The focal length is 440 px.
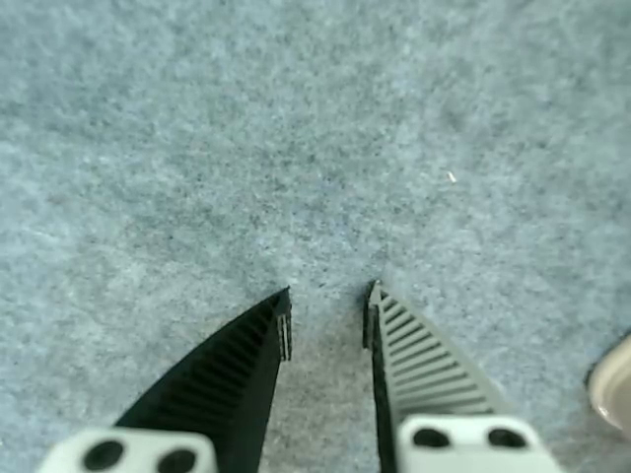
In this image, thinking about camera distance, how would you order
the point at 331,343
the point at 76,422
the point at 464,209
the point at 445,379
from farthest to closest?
the point at 76,422 → the point at 331,343 → the point at 464,209 → the point at 445,379

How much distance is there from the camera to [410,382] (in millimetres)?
86

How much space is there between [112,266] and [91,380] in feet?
0.151

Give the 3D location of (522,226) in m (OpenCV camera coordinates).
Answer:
(0.051, -0.002, 0.110)

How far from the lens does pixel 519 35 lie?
8.9 cm

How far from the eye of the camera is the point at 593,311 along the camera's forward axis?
0.122 m

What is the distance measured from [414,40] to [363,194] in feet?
0.114

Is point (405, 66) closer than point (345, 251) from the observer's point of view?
Yes

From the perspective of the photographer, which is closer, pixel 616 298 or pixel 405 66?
pixel 405 66

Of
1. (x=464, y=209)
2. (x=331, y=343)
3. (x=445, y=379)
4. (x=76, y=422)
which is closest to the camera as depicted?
(x=445, y=379)

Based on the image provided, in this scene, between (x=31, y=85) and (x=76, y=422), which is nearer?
(x=31, y=85)

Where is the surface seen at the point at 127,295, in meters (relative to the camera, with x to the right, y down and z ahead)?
(-0.052, 0.016, 0.123)

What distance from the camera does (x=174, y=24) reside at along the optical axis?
9.0 cm

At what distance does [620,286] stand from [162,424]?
116 millimetres

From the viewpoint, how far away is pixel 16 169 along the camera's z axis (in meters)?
0.106

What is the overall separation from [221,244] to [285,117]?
3.7cm

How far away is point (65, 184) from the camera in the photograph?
0.108 m

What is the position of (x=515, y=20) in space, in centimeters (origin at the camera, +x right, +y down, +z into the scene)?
(3.9, -4.2, 8.8)

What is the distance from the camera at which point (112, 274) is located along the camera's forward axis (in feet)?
0.394

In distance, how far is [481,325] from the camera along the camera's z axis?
125 millimetres

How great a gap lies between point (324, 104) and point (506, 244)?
0.189 feet

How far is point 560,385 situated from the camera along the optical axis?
0.135 meters

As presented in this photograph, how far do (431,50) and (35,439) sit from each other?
0.575ft
